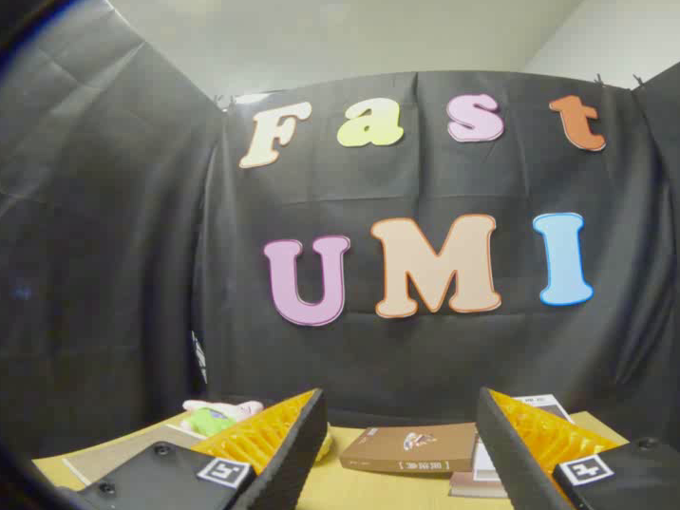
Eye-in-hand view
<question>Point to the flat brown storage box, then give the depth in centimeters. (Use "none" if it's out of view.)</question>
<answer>(408, 449), 49 cm</answer>
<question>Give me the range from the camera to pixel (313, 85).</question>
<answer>118 cm</answer>
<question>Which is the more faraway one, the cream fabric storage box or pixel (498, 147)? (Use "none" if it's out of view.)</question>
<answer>none</answer>
